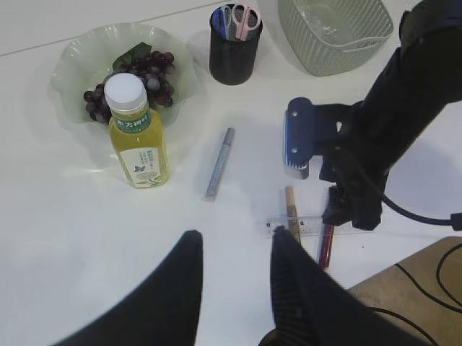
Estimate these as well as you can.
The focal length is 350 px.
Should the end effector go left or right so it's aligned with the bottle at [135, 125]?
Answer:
Pretty sure it's left.
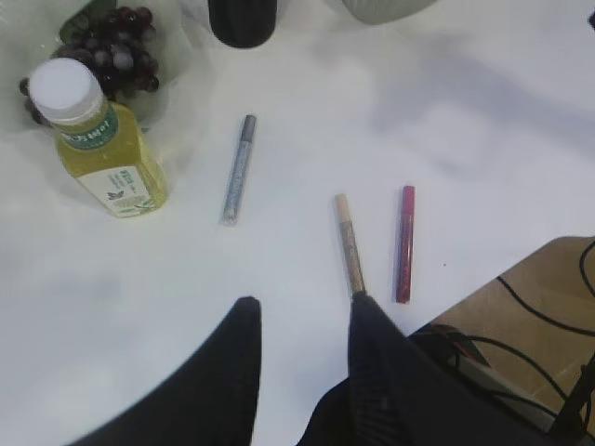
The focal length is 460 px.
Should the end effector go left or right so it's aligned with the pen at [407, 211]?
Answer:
Pretty sure it's right.
